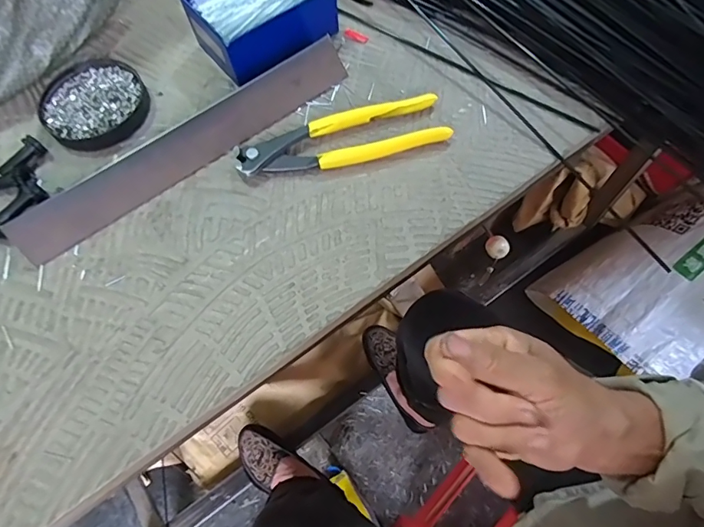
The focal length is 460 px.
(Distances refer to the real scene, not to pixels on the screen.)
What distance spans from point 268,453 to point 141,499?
0.27 metres

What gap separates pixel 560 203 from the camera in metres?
1.04

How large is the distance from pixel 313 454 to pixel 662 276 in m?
0.81

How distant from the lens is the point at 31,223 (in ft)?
1.06

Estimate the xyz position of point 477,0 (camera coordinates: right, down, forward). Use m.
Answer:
(0.107, -0.225, 0.392)

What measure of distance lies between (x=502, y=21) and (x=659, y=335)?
0.78 meters

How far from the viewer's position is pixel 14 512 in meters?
0.27

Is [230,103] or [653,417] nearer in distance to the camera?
[653,417]

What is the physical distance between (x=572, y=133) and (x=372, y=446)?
849 mm

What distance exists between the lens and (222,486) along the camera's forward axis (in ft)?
2.88

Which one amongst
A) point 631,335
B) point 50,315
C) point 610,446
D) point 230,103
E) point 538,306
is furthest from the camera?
point 538,306

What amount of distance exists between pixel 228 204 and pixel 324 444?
2.669 feet

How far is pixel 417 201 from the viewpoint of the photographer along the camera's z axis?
0.34 meters

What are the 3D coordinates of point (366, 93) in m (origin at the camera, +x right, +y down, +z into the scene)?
(0.012, -0.144, 0.389)

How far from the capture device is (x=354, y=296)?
311 millimetres

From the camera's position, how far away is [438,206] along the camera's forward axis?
337 mm

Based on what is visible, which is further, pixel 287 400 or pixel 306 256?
pixel 287 400

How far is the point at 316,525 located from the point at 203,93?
0.42 meters

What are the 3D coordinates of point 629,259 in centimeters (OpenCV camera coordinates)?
(56.6, -0.9, 93.5)

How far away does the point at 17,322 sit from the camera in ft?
1.03

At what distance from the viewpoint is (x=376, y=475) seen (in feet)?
3.28

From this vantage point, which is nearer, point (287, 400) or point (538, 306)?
point (287, 400)

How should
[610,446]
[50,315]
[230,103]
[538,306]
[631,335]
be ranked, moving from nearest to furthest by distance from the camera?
[610,446] < [50,315] < [230,103] < [631,335] < [538,306]
